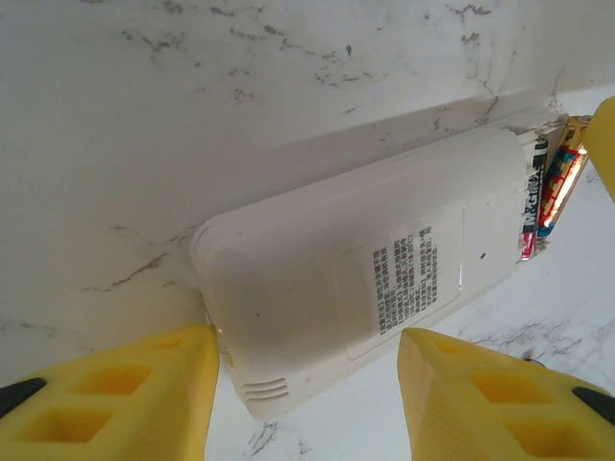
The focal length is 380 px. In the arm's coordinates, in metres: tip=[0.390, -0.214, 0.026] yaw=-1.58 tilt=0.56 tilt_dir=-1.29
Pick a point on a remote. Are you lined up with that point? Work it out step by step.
Remote: pixel (365, 288)
Where the gripper would land: (310, 346)
Error right in the image ≈ 0.013 m
Error up in the image ≈ 0.015 m
Image right, in the arm's axes = (cos(yaw), sin(yaw)) = (cos(-1.58), sin(-1.58)) = (-0.009, -1.000)
Image up, in the arm's axes = (-sin(yaw), cos(yaw)) = (1.000, -0.009)
Move = error right · image right + error up · image up = 0.013 · (-0.009, -1.000) + 0.015 · (1.000, -0.009) = (0.015, -0.013) m
Goal = tip + move = (0.390, -0.214) + (0.015, -0.013) = (0.405, -0.227) m
Length of the move = √(0.015² + (-0.013)²) = 0.01985 m
Lined up (within 0.02 m)? 0.01985 < 0.02, so yes
